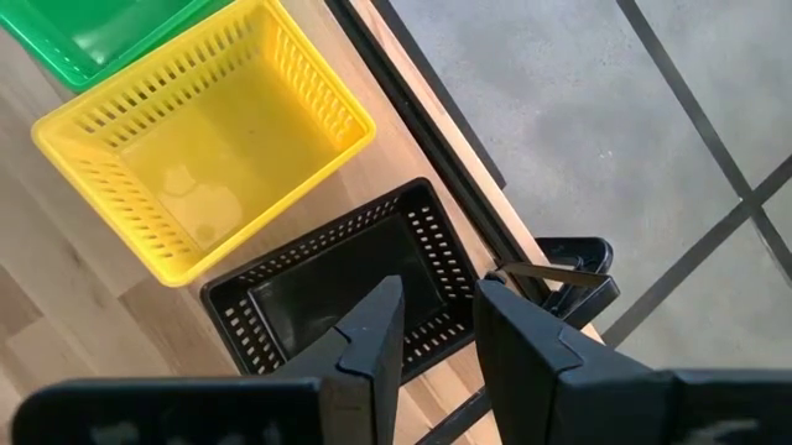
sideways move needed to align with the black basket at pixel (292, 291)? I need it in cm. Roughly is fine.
9cm to the left.
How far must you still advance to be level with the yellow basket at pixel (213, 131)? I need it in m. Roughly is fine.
Around 0.20m.
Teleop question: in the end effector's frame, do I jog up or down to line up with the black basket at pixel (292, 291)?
Down.
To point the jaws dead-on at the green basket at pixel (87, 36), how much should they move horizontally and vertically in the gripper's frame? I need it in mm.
242mm to the left / 82mm up.
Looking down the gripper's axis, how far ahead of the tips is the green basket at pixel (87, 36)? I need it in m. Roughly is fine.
Around 0.22m.
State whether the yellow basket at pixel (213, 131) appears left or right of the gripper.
Left.
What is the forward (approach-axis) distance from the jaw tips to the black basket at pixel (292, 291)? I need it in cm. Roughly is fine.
Around 17cm.
